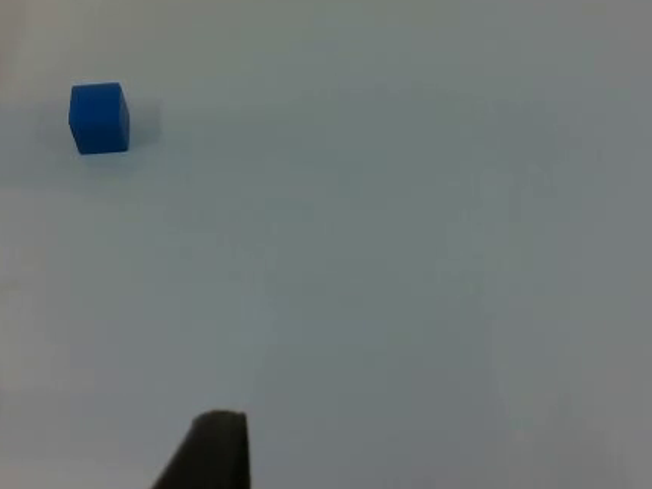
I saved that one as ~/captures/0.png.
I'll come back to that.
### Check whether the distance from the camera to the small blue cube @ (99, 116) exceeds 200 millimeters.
Yes.

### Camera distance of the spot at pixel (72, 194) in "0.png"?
Approx. 522 millimeters.

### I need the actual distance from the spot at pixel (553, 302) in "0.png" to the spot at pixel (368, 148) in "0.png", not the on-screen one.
Approx. 142 millimeters.

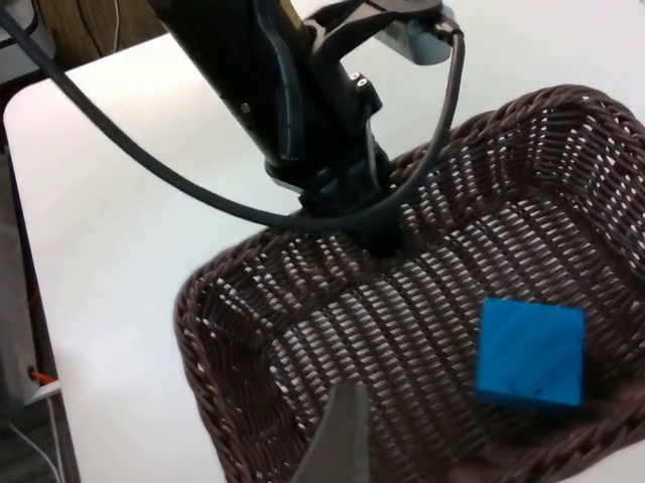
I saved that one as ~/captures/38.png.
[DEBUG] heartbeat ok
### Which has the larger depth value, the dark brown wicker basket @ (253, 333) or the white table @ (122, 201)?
The white table.

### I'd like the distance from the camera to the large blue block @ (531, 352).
Approx. 398 millimeters.

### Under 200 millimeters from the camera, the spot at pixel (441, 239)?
No.

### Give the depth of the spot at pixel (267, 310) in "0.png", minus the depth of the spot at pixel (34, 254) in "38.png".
-119 millimeters.

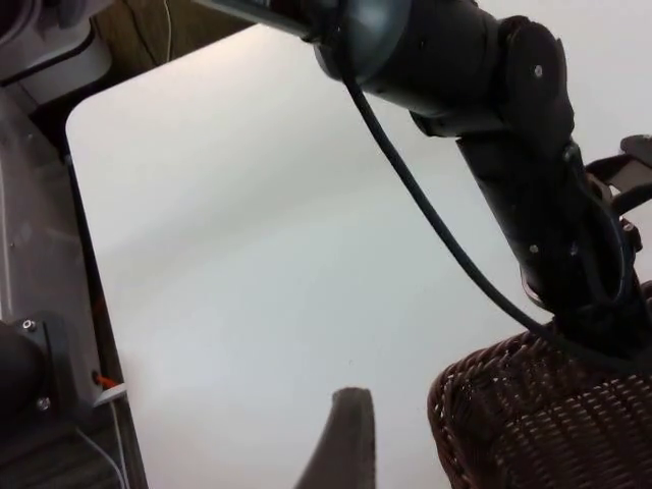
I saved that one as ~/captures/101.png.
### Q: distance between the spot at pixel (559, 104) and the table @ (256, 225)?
Approx. 349 millimeters.

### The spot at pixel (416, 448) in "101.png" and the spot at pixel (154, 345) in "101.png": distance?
Approx. 247 millimeters.

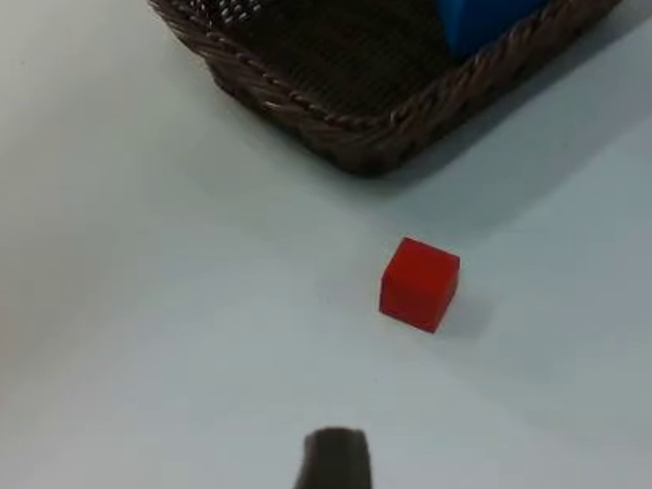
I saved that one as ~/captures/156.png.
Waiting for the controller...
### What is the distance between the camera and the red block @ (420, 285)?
Approx. 458 millimeters.

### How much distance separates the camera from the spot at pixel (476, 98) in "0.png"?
Approx. 571 millimeters.

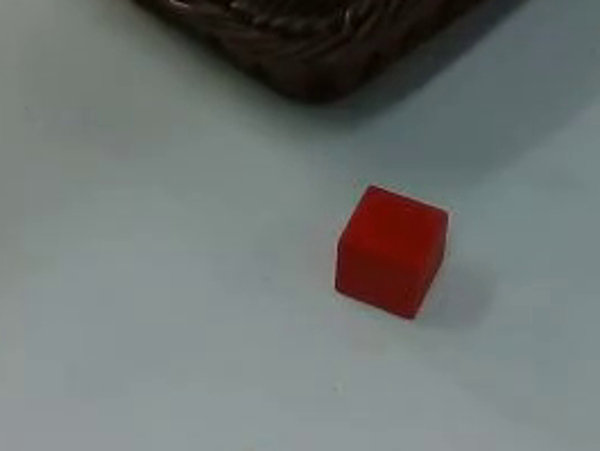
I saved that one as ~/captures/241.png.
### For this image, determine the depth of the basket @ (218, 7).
Approx. 486 millimeters.

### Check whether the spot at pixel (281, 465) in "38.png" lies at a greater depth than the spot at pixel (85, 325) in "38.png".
No.

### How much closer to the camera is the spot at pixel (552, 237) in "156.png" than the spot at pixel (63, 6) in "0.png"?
113 millimeters.

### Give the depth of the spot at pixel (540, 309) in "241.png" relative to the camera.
Approx. 482 millimeters.

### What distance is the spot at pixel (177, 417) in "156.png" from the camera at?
Approx. 444 millimeters.

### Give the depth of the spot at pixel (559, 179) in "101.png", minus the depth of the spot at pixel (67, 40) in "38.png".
-1462 millimeters.

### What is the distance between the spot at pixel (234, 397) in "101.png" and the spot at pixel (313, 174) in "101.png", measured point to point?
Approx. 231 millimeters.

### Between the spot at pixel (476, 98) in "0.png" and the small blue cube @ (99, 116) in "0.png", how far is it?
Approx. 226 millimeters.

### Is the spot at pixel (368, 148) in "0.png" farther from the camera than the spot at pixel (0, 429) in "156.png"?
Yes.

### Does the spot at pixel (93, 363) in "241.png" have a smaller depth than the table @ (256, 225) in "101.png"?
Yes.

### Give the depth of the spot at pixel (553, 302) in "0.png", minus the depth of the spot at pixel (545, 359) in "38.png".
81 millimeters.

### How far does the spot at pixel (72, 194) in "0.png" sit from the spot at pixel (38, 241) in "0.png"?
Approx. 36 millimeters.

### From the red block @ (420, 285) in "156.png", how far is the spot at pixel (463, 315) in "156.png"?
Approx. 38 millimeters.

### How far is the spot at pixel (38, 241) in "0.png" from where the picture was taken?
Approx. 501 millimeters.

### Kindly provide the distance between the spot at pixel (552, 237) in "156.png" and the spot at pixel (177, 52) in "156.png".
Approx. 261 millimeters.

